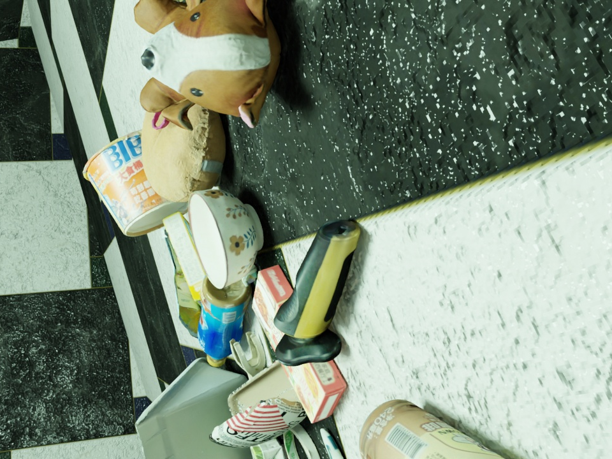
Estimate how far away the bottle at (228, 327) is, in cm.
81.4
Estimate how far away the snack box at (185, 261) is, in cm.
87.0
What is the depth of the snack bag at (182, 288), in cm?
93.1
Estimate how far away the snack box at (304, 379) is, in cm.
61.7
